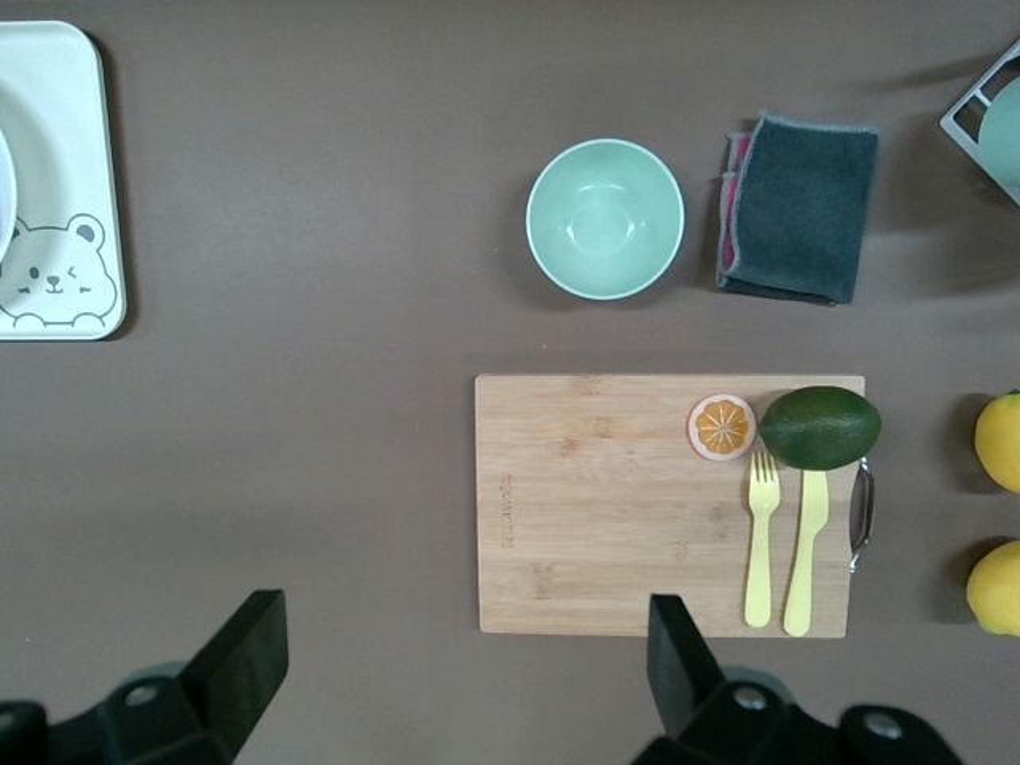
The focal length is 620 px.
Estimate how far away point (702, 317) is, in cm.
53.2
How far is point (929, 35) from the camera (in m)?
0.492
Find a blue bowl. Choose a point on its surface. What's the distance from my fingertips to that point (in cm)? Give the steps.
Where the fingertips would meet: pixel (473, 609), depth ≈ 16.4 cm
Blue bowl: pixel (603, 223), depth ≈ 51.2 cm
Ahead = object depth - fingertip depth = 51.2 - 16.4 = 34.8 cm
Right of the fingertips ≈ 8.5 cm
Down from the fingertips ≈ -19.4 cm
Straight-line distance = √(ahead² + right² + down²) = √(34.8² + 8.5² + (-19.4)²) = 40.7 cm
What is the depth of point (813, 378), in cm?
52.5
